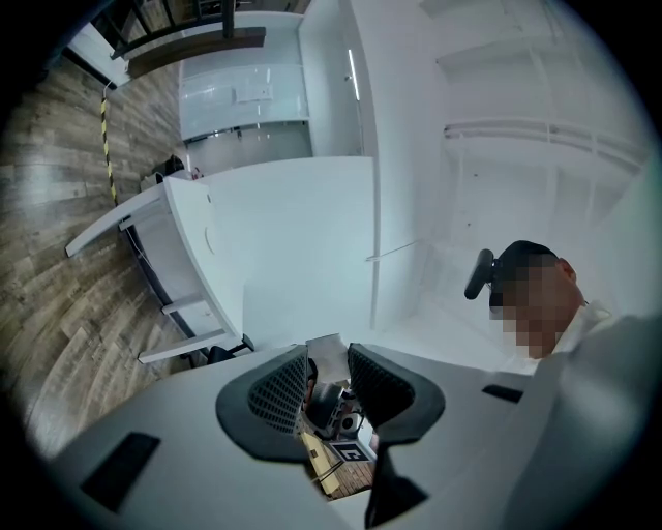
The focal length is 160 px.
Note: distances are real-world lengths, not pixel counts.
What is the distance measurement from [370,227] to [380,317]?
1415mm

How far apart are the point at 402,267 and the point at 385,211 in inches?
33.76

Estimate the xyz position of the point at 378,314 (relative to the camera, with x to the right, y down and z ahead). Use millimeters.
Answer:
(661, 718, 2171)

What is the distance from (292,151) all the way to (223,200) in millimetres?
2607

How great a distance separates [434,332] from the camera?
236.3 cm

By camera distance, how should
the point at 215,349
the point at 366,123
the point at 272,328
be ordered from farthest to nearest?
the point at 272,328
the point at 366,123
the point at 215,349

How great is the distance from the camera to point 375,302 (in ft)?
6.672

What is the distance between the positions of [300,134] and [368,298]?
3378mm

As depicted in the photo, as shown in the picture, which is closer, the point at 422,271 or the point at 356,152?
the point at 422,271

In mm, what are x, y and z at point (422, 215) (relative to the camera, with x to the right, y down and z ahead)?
(1128, -618, 1759)

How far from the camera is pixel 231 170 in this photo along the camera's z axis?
2.784 ft

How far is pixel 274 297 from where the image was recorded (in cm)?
140.0

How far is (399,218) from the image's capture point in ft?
5.306

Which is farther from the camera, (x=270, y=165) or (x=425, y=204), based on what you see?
(x=425, y=204)

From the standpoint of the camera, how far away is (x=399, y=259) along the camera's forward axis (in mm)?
1884

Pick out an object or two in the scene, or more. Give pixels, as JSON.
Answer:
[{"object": "white desk", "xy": [155, 207]}]

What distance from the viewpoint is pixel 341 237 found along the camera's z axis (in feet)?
4.705

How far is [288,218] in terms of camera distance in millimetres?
1164
